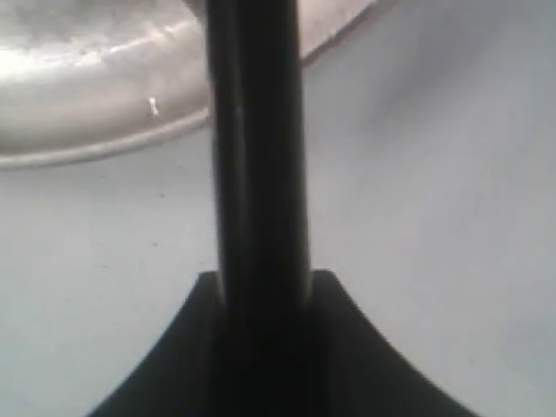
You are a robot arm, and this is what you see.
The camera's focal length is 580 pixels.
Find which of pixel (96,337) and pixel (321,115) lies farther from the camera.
Pixel (96,337)
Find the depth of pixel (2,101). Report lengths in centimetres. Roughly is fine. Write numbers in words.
Fifteen centimetres
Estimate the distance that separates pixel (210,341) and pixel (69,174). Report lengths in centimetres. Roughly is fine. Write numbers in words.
Eight centimetres
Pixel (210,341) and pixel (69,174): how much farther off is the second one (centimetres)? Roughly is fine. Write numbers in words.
Six centimetres
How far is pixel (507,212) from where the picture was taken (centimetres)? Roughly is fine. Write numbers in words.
Seventeen centimetres
